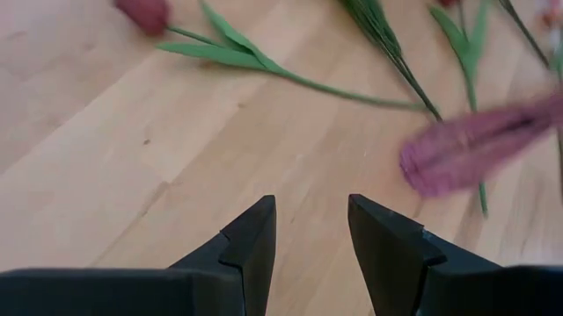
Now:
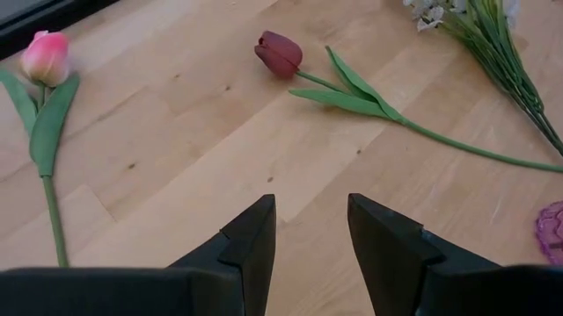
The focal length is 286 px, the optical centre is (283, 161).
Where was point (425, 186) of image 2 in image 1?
[306, 132]
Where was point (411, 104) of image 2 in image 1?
[290, 55]
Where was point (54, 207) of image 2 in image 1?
out of view
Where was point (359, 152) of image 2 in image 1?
[241, 106]
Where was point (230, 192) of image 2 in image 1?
[100, 160]
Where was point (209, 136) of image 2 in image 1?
[69, 102]
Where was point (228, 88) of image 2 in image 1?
[88, 46]
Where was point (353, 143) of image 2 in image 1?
[234, 98]
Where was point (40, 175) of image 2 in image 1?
out of view
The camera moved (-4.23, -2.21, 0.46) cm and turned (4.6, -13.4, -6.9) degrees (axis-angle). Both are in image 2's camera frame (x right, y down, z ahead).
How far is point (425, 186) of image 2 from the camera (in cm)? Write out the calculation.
Match in image 1: (306, 132)
Lens distortion: small
Corrected for the turn = (306, 132) rotated by (-4.6, 13.4, 6.9) degrees = (378, 162)
Shift in x = 378 - 425 = -47 px
Pixels from centre = 378 - 283 = 95 px
Depth = (focal length * move right - pixels from centre * move ahead) / shift = (286 * (-4.23) - 95 * 0.46) / (-47) = (-1209.78 - 43.7) / (-47) = -1253.48 / (-47) = 26.7 cm
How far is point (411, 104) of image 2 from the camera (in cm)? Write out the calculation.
Match in image 1: (290, 55)
Lens distortion: small
Corrected for the turn = (290, 55) rotated by (-4.6, 13.4, 6.9) degrees = (369, 83)
Shift in x = 369 - 411 = -42 px
Pixels from centre = 369 - 283 = 86 px
Depth = (focal length * move right - pixels from centre * move ahead) / shift = (286 * (-4.23) - 86 * 0.46) / (-42) = (-1209.78 - 39.56) / (-42) = -1249.34 / (-42) = 29.7 cm
